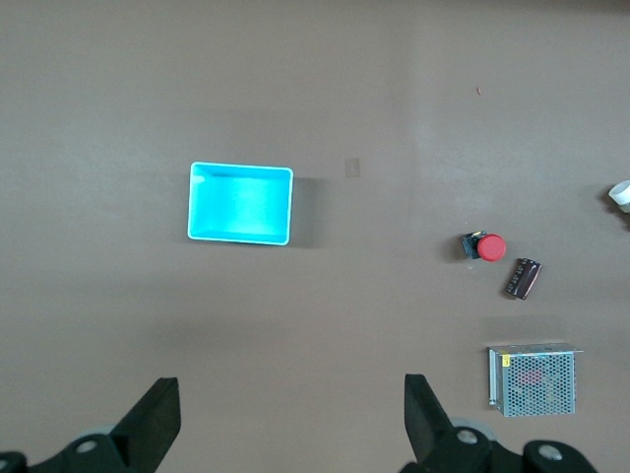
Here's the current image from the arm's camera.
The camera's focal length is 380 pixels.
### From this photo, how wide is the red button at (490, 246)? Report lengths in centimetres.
3.8

